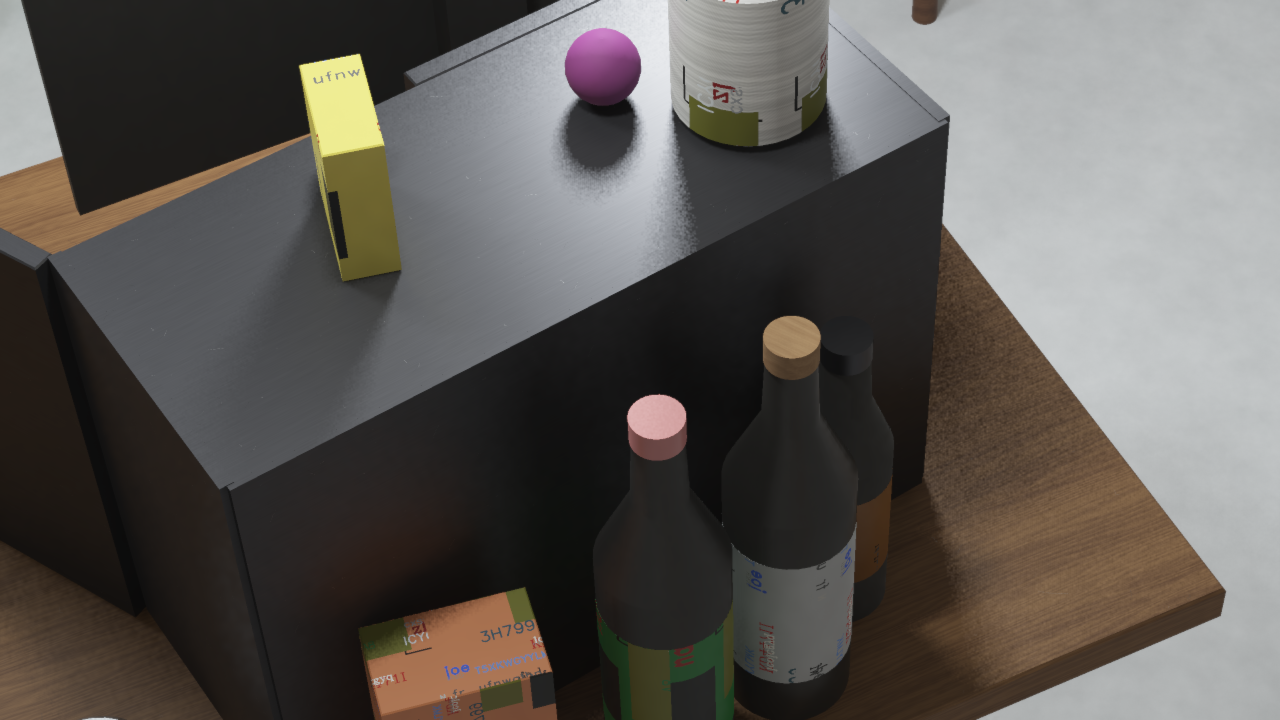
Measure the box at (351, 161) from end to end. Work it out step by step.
Real size ≈ 11.5 cm
Endpoints: (333, 59), (371, 275)
Size in the image = sqrt((371 - 333)^2 + (275 - 59)^2) = 219 px
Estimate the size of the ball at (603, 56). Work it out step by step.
Real size ≈ 4.2 cm
Endpoints: (603, 28), (603, 105)
Size in the image = 105 - 28 = 77 px
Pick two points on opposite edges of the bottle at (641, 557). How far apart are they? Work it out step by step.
Real size ≈ 7.4 cm
Endpoints: (593, 558), (731, 557)
Size in the image = sqrt((731 - 593)^2 + (558 - 557)^2) = 138 px
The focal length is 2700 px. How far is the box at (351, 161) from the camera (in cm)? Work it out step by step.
Depth = focal length * real size / size in the image = 2700 * 11.5 / 219 = 141.8 cm
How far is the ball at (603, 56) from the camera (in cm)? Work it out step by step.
Depth = focal length * real size / size in the image = 2700 * 4.2 / 77 = 147.3 cm
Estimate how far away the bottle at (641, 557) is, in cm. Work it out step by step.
Depth = focal length * real size / size in the image = 2700 * 7.4 / 138 = 144.8 cm
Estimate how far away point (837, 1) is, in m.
3.009
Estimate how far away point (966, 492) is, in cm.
172.6
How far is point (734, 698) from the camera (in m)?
1.627
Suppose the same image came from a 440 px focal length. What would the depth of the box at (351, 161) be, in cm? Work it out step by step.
Depth = focal length * real size / size in the image = 440 * 11.5 / 219 = 23.1 cm
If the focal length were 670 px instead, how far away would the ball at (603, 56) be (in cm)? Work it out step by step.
Depth = focal length * real size / size in the image = 670 * 4.2 / 77 = 36.5 cm
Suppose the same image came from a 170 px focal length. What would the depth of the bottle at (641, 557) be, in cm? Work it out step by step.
Depth = focal length * real size / size in the image = 170 * 7.4 / 138 = 9.1 cm
